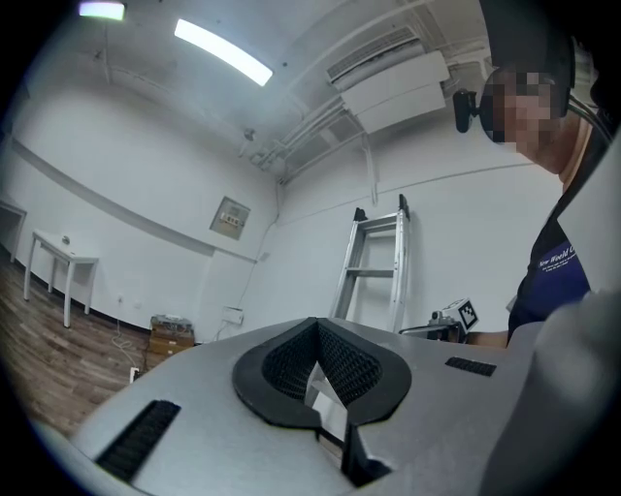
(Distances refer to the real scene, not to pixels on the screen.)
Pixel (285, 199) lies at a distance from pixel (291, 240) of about 113 cm.
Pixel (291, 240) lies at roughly 202 cm from the camera.
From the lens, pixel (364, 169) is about 156 cm away.
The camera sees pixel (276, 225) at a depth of 257 cm.
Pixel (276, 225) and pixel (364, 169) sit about 171 cm from each other.
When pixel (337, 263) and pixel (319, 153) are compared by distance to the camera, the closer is pixel (337, 263).
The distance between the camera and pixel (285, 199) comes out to 273 cm.
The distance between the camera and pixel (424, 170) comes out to 103 cm.
